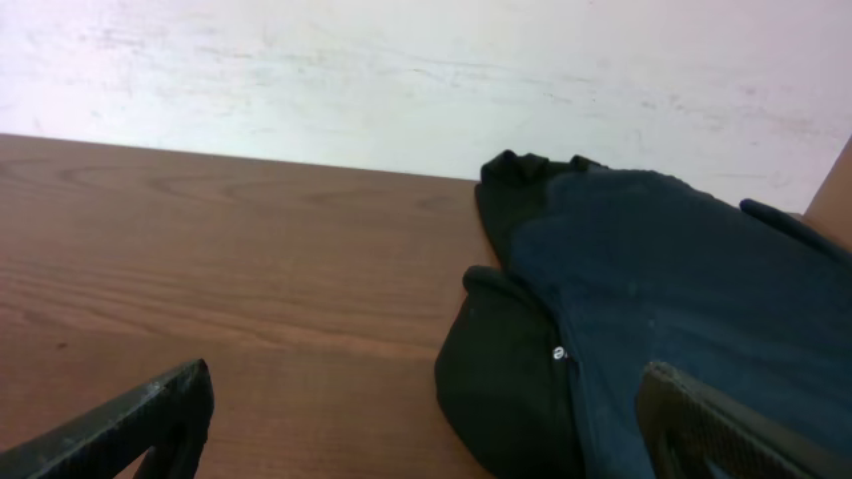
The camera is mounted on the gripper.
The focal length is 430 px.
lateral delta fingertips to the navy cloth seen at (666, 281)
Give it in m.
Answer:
From here, 0.182m to the right.
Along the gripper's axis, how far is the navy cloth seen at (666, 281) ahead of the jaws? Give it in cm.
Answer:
21.0cm.
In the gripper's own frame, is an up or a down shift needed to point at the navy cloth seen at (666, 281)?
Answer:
It's down in the gripper's frame.
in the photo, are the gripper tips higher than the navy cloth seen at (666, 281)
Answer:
No.
